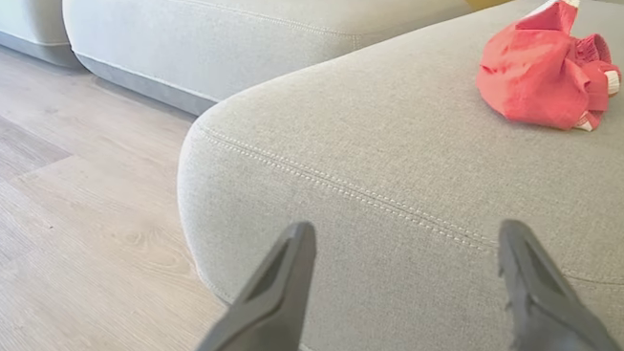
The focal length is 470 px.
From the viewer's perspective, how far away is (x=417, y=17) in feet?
3.23

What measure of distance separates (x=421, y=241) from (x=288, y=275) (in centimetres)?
29.6

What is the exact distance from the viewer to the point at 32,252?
0.93m

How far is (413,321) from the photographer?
38.9 centimetres

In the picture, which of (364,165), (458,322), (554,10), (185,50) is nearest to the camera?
(458,322)

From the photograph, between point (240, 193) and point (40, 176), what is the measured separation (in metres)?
0.83

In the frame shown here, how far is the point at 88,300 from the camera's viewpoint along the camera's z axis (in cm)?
81.2

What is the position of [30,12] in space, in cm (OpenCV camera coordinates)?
(-84.9, -49.9, 163.4)

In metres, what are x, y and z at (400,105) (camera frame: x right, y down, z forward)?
(0.092, -0.074, 0.490)

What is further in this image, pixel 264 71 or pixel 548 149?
pixel 264 71

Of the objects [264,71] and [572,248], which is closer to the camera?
[572,248]

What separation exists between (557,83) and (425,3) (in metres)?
0.68

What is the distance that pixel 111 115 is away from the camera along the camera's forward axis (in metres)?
1.43

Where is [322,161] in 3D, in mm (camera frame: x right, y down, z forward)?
(10, -13, 449)

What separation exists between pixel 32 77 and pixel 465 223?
1731 millimetres

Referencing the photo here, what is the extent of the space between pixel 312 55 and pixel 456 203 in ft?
2.11

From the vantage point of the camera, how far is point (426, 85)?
52.4 centimetres

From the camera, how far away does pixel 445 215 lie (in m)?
0.36

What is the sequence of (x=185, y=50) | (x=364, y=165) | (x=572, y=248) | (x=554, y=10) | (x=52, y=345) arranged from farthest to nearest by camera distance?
1. (x=185, y=50)
2. (x=52, y=345)
3. (x=554, y=10)
4. (x=364, y=165)
5. (x=572, y=248)

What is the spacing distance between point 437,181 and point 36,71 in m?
1.74

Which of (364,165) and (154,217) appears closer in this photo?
(364,165)

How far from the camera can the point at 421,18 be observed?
3.263 ft

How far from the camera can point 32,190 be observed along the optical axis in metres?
1.11
